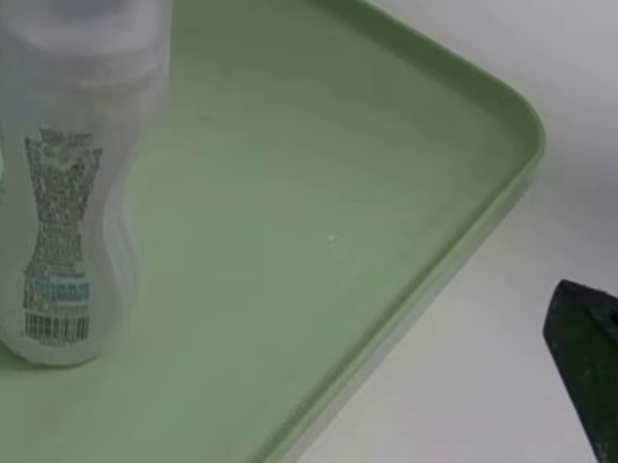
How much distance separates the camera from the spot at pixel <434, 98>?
40.7 cm.

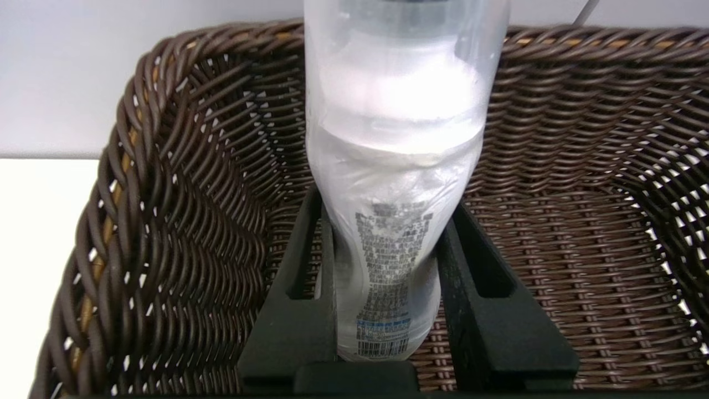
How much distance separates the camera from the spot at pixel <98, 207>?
11.0 cm.

